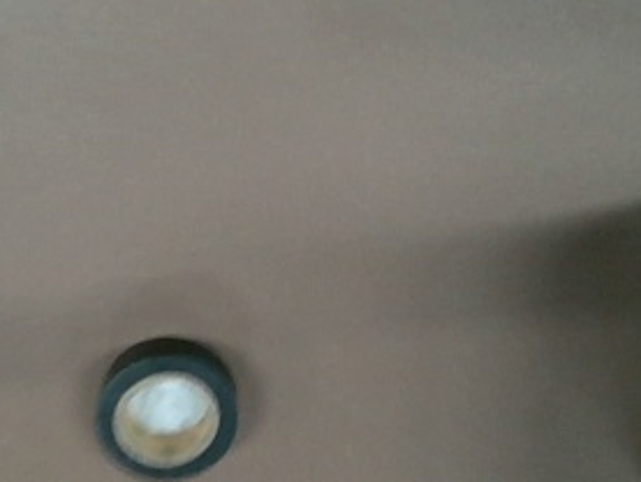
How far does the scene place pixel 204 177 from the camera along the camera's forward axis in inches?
12.25

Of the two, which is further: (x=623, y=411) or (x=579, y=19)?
(x=623, y=411)

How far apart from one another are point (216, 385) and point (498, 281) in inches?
4.24

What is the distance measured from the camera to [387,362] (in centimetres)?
33.7

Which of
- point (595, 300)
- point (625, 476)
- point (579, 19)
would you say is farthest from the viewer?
point (625, 476)

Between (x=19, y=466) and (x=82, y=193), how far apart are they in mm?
115

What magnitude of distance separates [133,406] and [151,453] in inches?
0.80

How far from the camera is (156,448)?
0.33 meters

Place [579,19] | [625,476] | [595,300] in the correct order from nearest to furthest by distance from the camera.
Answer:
[579,19] < [595,300] < [625,476]

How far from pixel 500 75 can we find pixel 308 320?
10.6 centimetres

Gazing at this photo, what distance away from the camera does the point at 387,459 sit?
0.35 metres

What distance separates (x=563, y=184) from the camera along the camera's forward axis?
12.72 inches

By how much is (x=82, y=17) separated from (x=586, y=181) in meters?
0.18

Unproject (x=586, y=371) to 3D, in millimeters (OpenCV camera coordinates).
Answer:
(98, 49, 345)

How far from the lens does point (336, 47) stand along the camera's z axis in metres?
0.30

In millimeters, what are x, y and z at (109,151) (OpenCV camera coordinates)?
(-73, -31, 305)

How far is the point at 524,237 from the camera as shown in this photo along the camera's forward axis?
0.33 m

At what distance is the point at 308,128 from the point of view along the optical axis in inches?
12.18

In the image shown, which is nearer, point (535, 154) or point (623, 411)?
point (535, 154)

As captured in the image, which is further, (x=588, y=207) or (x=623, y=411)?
(x=623, y=411)

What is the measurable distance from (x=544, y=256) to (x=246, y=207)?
10.7 cm

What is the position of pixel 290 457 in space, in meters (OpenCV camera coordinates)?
(-0.012, 0.084, 0.346)

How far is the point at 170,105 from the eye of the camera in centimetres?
30.3
